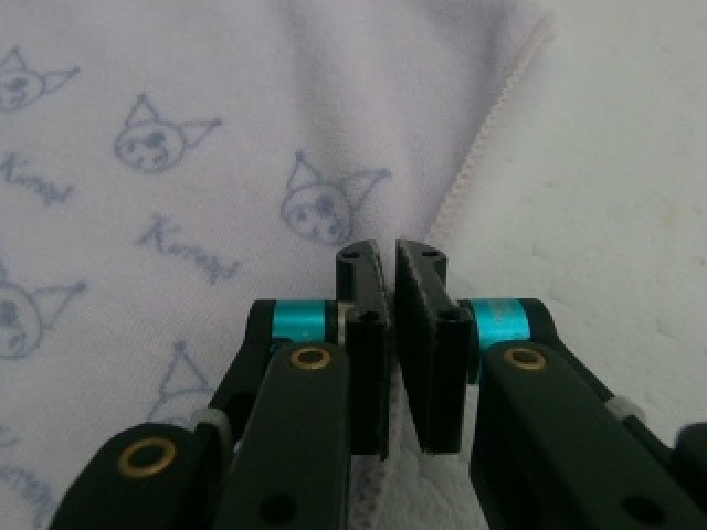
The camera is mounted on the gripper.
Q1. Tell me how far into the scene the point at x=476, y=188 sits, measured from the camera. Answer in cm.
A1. 13 cm

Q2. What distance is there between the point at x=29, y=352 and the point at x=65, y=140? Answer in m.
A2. 0.06 m

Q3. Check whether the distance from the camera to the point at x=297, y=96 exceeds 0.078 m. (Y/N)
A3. Y

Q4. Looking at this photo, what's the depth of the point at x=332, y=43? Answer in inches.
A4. 6 in

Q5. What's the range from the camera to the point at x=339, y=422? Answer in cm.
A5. 6 cm

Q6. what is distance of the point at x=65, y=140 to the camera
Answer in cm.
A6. 14 cm

